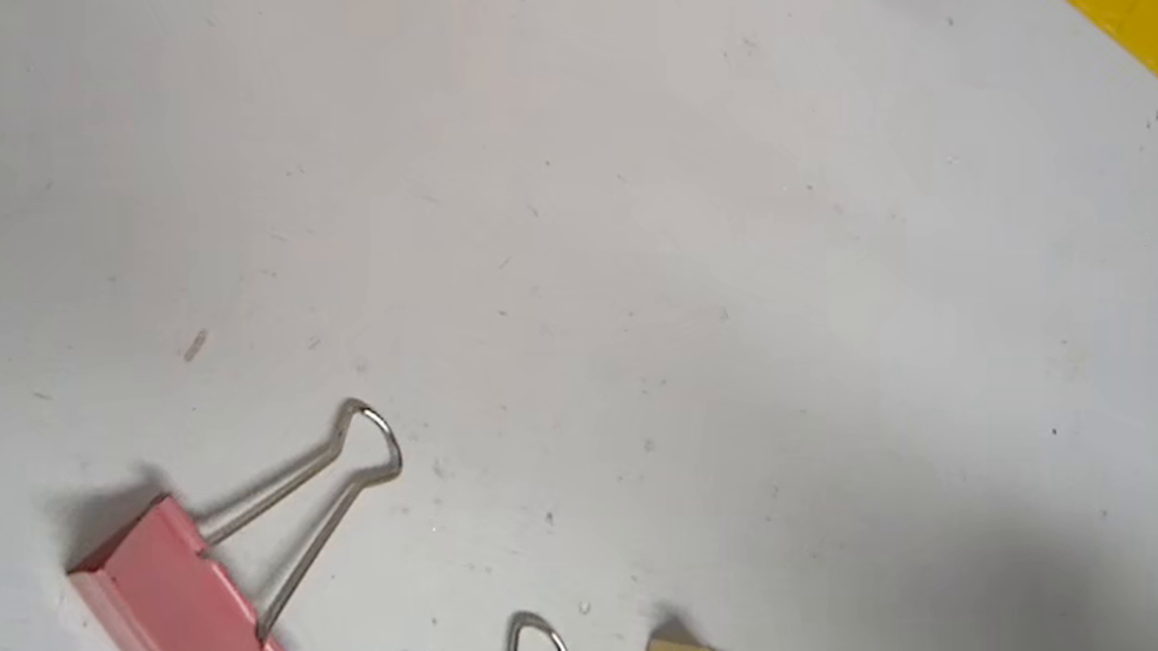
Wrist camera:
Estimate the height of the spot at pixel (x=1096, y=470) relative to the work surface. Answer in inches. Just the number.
0.0

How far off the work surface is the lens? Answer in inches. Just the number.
9.9

